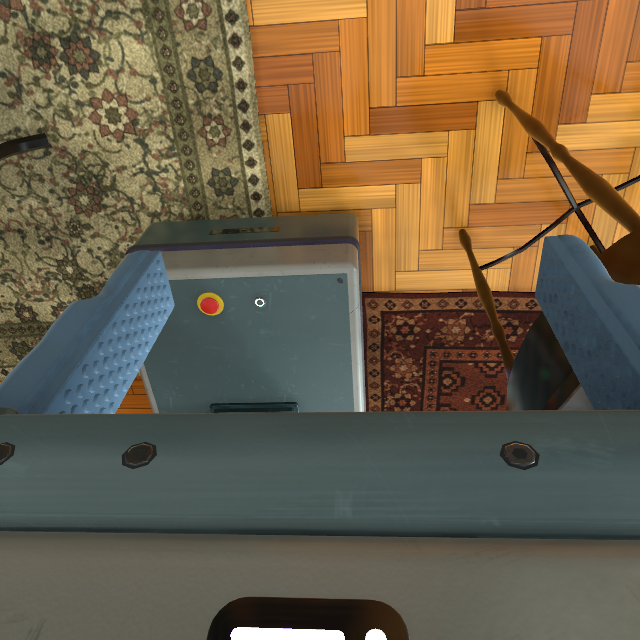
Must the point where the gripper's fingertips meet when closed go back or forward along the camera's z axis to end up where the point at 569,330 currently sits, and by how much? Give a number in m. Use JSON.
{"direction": "back", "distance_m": 0.030}

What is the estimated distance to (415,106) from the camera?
1.012m

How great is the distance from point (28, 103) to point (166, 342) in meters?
0.542

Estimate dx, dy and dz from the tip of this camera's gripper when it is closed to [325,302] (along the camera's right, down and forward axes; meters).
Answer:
(0.001, -0.017, 0.794)

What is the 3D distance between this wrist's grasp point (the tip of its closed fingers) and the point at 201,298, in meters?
0.831

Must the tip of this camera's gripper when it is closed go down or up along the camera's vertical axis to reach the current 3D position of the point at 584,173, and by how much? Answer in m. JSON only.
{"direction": "up", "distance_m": 0.146}

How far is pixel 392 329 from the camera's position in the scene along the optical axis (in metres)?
1.284

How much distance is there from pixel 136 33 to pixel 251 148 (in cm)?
28.0

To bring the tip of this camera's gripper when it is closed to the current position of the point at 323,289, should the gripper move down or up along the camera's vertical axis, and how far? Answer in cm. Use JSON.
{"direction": "up", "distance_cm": 3.9}

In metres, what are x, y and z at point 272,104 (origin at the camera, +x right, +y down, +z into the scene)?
(-0.090, -0.409, 1.028)

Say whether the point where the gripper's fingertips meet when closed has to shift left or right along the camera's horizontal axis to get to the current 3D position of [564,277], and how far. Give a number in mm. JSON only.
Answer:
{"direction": "right", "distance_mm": 54}

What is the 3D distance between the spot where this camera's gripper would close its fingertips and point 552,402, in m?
0.318

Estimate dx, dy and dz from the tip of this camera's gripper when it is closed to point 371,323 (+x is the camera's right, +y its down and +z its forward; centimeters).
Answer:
(11.3, 2.3, 111.6)

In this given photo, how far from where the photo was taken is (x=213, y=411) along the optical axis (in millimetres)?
1105

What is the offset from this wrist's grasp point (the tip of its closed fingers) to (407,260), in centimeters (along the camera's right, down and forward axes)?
(18.4, -11.6, 102.4)

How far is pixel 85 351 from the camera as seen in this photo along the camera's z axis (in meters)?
0.120

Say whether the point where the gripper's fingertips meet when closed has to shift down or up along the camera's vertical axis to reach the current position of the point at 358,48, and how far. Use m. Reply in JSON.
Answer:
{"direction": "up", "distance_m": 0.470}

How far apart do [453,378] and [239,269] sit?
2.205 feet

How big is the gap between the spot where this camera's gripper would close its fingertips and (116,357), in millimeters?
70

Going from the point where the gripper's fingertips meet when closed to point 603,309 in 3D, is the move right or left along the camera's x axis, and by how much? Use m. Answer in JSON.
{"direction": "right", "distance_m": 0.054}
